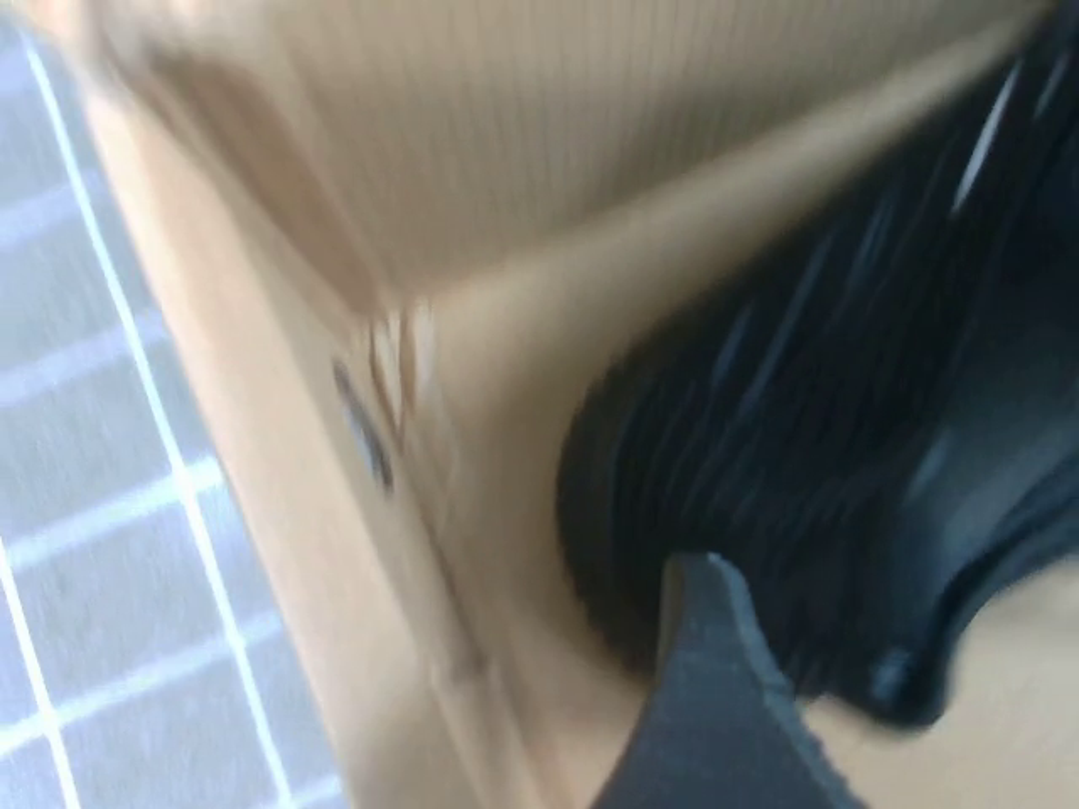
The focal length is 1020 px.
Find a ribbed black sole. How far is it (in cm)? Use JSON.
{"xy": [761, 491], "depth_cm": 18.3}
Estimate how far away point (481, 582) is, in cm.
24.3
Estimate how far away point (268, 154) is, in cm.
16.3
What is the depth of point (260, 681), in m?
0.246
